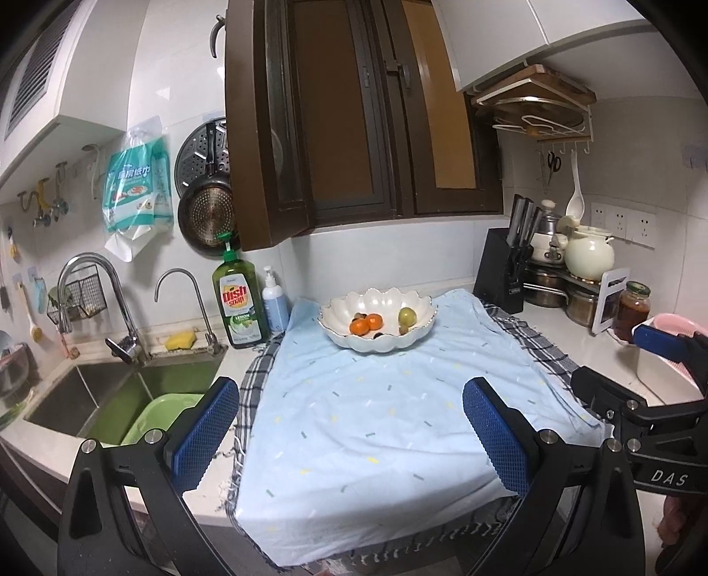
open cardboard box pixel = not in view
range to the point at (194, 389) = 27.0 inches
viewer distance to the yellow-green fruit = 25.9 inches
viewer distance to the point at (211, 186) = 23.1 inches
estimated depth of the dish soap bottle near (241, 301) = 24.9 inches
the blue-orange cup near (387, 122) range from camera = not in view
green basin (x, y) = (159, 414)
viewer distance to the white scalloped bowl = 22.2 inches
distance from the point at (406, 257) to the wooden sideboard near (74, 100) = not in the image
